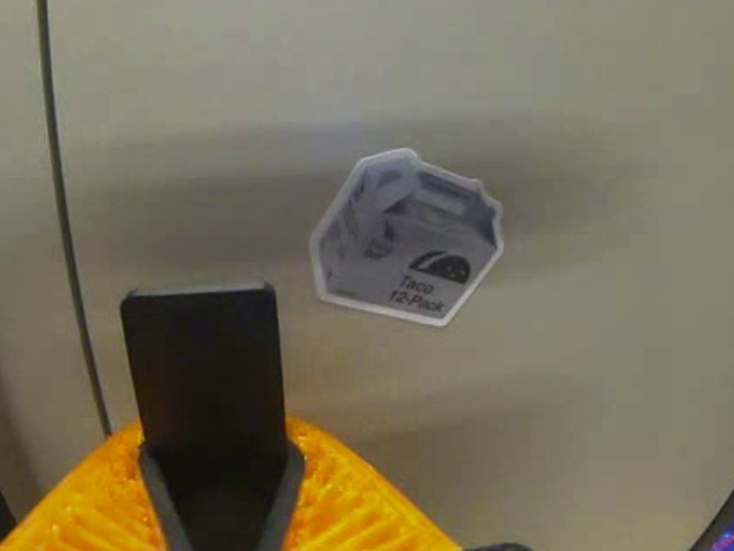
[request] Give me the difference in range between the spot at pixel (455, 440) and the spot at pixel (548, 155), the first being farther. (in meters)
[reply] 0.029
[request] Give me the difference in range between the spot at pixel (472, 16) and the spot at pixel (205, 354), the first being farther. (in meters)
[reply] 0.025
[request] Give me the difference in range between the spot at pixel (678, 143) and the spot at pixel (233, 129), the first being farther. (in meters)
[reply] 0.032
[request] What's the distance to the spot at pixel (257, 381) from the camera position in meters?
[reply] 0.118
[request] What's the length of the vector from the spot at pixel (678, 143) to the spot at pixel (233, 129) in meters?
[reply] 0.147
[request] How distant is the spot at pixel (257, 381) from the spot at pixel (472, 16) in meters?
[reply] 0.119
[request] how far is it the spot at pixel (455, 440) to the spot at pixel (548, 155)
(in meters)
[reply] 0.108
